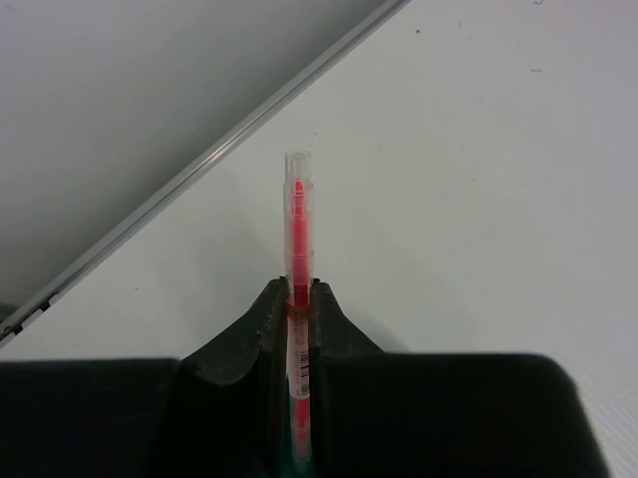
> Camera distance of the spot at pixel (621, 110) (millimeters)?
Somewhere near 315 mm.
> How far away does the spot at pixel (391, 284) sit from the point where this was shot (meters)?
I'd say 0.297 m.
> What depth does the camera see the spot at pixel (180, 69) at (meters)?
The camera is 0.380 m from the spot at pixel (180, 69).
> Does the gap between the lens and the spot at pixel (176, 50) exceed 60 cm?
No
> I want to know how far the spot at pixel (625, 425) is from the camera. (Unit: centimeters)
Roughly 24.4 cm.
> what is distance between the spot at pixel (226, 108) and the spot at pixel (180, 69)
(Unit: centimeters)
Roughly 7.2 cm.
